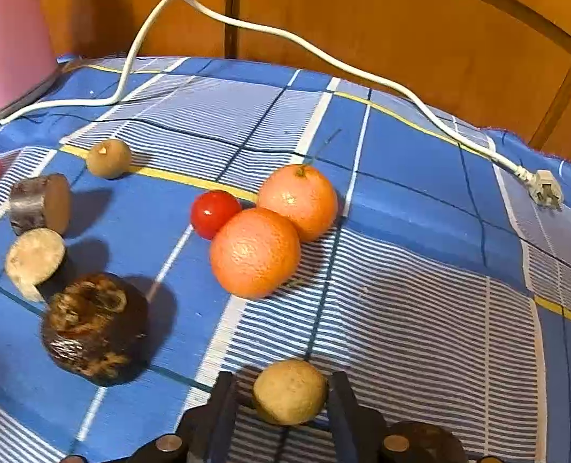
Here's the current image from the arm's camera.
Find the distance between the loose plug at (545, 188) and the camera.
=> 9.1 inches
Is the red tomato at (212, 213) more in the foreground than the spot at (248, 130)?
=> yes
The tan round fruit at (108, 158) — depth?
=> 6.9 inches
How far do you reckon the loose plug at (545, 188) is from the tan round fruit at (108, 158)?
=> 13.6 inches
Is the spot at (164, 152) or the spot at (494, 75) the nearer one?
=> the spot at (164, 152)
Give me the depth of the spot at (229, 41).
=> 13.8 inches
